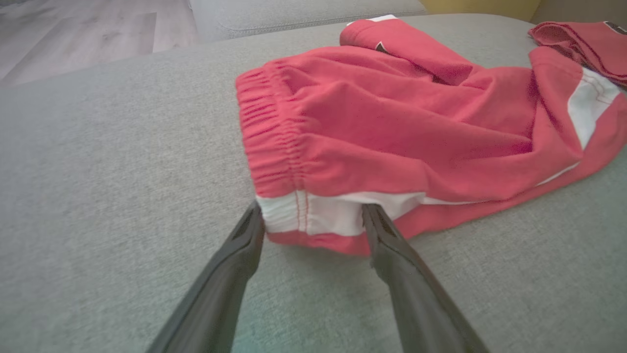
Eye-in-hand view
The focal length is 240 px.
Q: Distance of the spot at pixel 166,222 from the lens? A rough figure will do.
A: 0.13 m
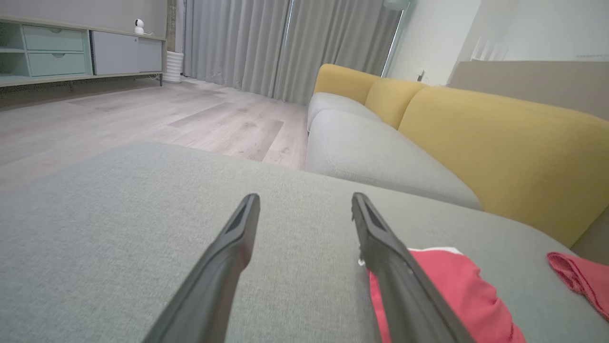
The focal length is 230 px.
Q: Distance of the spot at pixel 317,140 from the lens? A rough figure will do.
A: 1.05 m
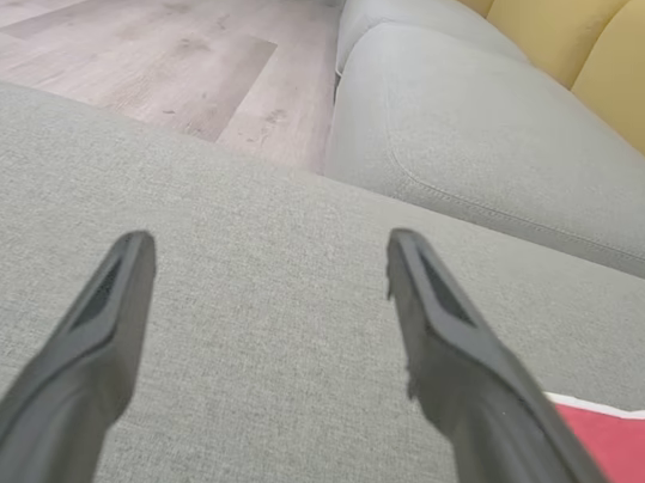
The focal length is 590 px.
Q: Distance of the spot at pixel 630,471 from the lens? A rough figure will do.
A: 0.27 m
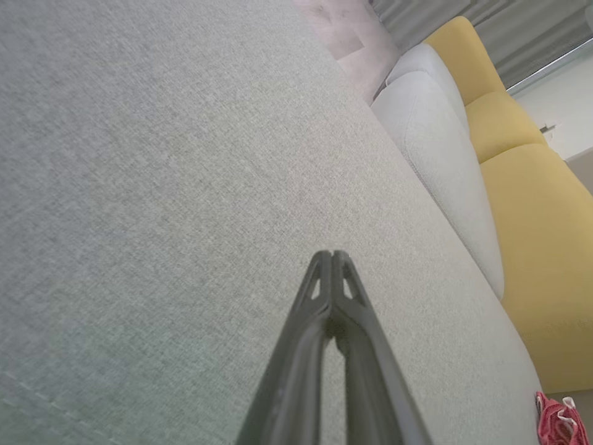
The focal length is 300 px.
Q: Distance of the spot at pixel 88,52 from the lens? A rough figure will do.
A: 0.16 m
